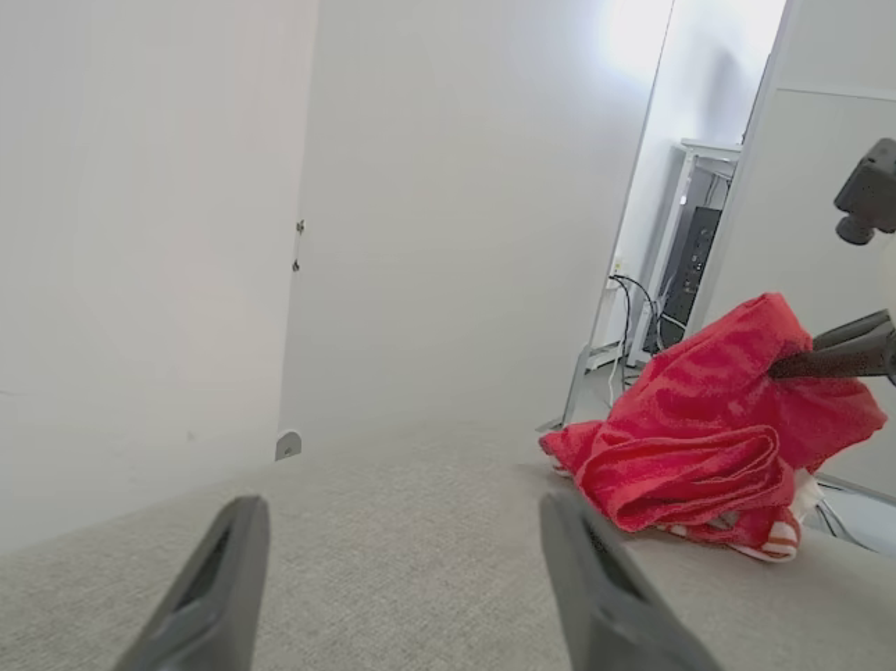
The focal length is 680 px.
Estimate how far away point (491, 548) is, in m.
0.315
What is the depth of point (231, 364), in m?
0.566
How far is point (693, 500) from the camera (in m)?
0.378
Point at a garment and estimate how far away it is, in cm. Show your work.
Pixel: (711, 442)
Edges: (650, 361), (800, 521)
Apparent span = √((800 − 650)² + (521 − 361)²) = 219 px
Real span ≈ 12.0 cm
Distance from the camera = focal length × real span ÷ apparent span = 680 × 12.0 ÷ 219 = 37.3 cm
